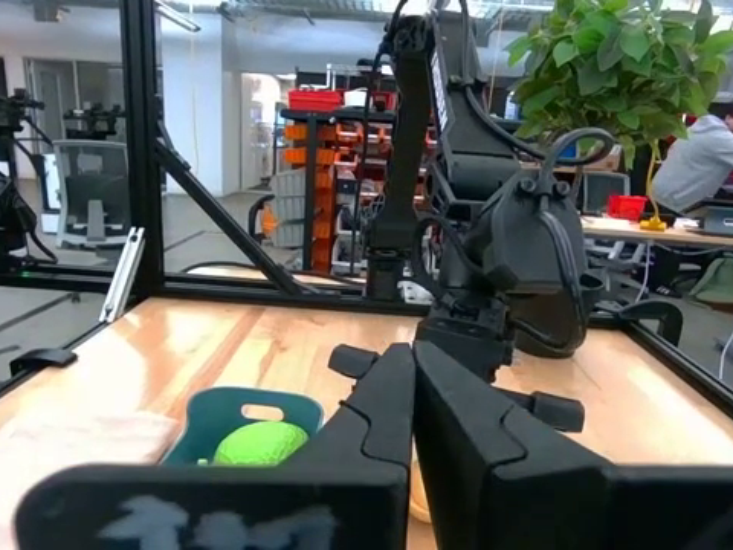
- Is the spot at (293, 222) located more distant from the camera compared to the spot at (52, 394)? Reply YES or NO.
- YES
- Let me check the distance from the spot at (636, 449) to the spot at (58, 64).
- 5.24 meters
- When you look at this photo, can you tell me which of the two, the spot at (58, 64) or the spot at (277, 203), is positioned farther away from the camera that took it?
- The spot at (58, 64)
- How far does the camera sit from the spot at (701, 220)?
- 2.30 meters
- Quick one: the spot at (552, 101) nearer the lens than the spot at (636, 449)? Reply YES or NO.
- NO
